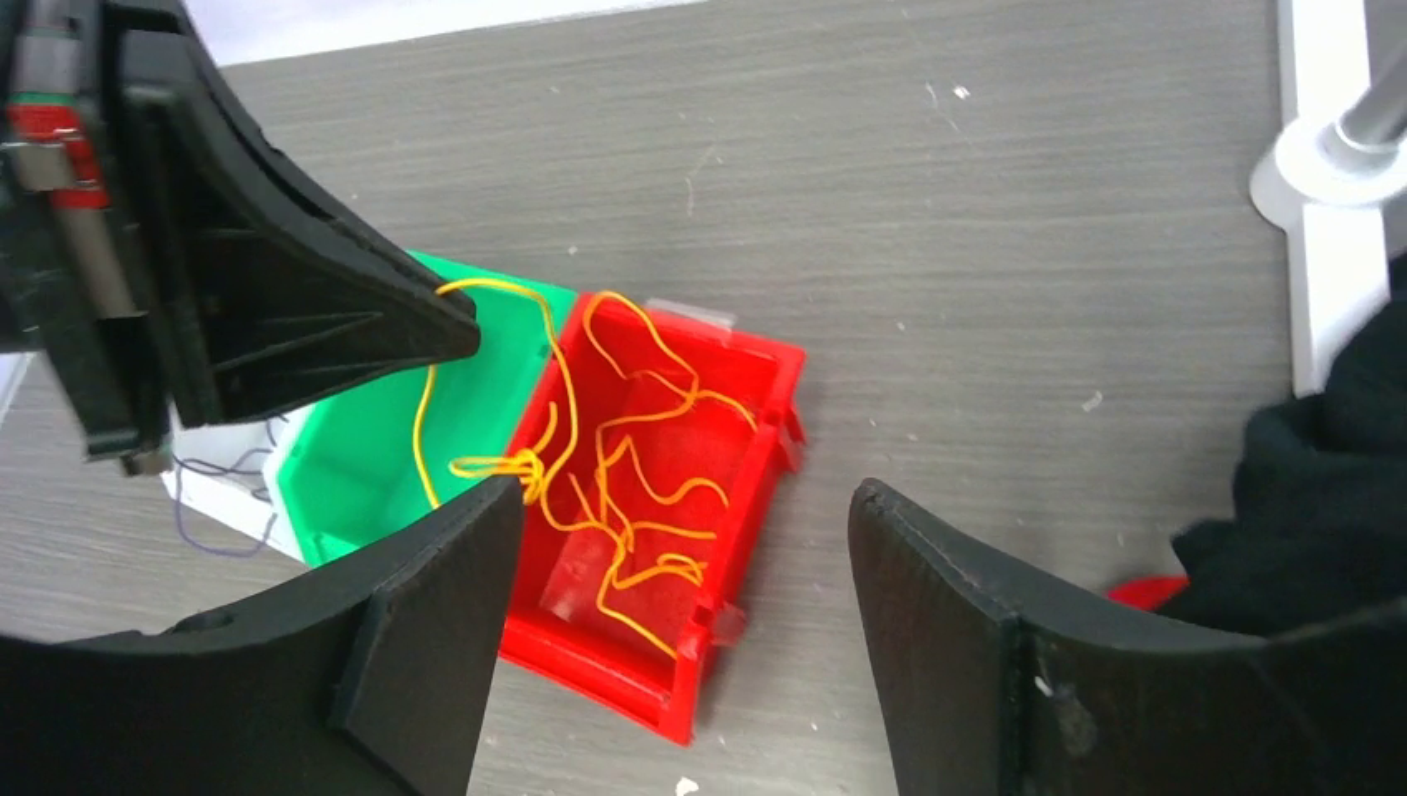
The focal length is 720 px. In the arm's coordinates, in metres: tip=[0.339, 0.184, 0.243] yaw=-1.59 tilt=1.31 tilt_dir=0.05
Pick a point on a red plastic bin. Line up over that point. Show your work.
Red plastic bin: at (564, 639)
Spot straight below the gripper: (812, 627)
Error right in the image ≈ -0.113 m
Error up in the image ≈ -0.006 m
Image right, in the arm's axes = (cos(yaw), sin(yaw)) = (cos(-1.59), sin(-1.59)) = (-0.019, -1.000)
Image up, in the arm's axes = (-sin(yaw), cos(yaw)) = (1.000, -0.019)
Move = error right × image right + error up × image up = -0.113 × (-0.019, -1.000) + (-0.006) × (1.000, -0.019) = (-0.004, 0.113) m
Goal = tip + move = (0.339, 0.184) + (-0.004, 0.113) = (0.335, 0.297) m
Length of the move = √((-0.004)² + 0.113²) = 0.113 m
Already lined up (within 0.02 m)? 0.113 ≥ 0.02, so no
